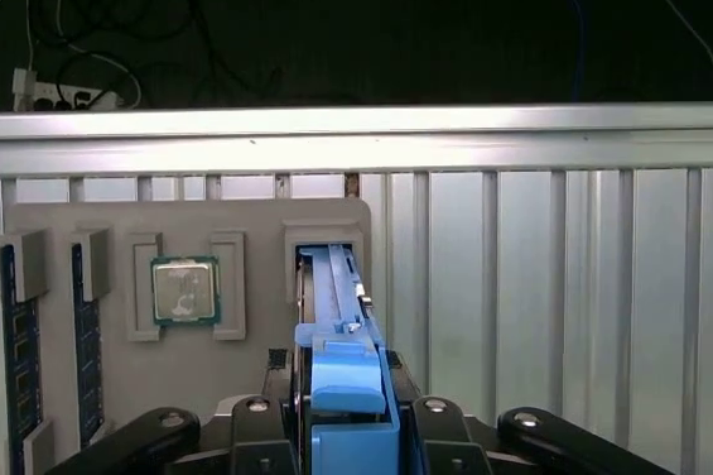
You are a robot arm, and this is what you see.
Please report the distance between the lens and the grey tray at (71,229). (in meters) 0.277m
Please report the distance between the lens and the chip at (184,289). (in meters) 0.270m
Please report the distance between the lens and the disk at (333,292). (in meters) 0.187m
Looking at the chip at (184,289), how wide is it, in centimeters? 3.5cm
